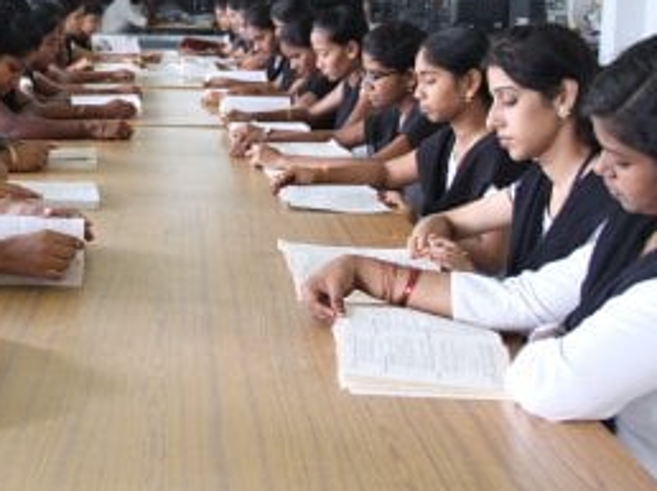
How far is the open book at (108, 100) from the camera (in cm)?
558.2
